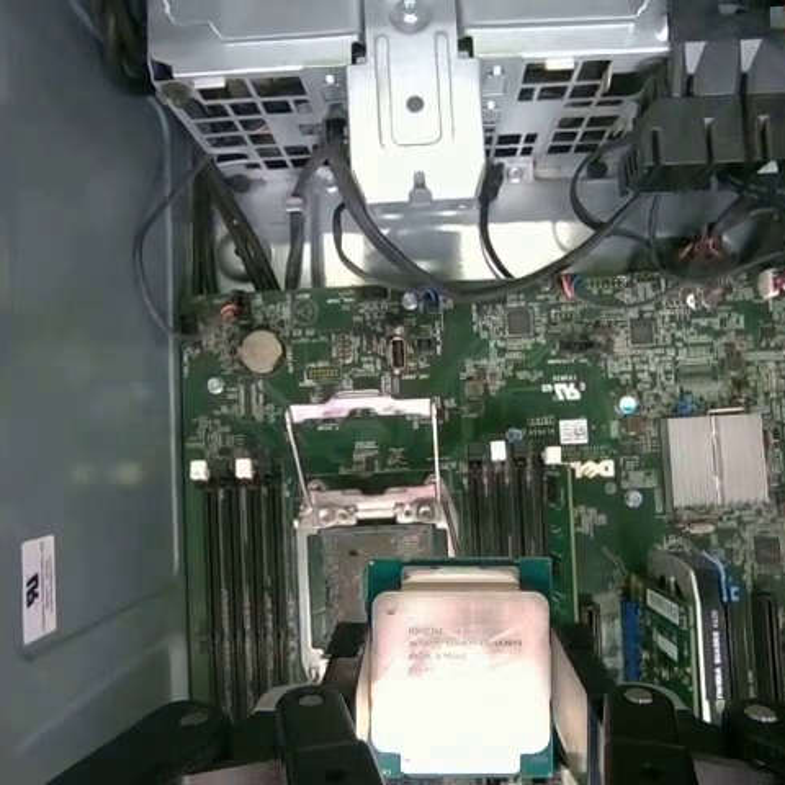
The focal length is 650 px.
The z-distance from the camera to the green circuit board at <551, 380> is 30.8 centimetres.
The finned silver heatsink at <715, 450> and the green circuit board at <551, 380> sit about 8.1 centimetres from each other.
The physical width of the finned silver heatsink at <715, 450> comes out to 4.5 centimetres.
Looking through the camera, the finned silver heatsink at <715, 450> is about 29.6 centimetres away.
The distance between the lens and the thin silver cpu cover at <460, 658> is 15.2 centimetres.
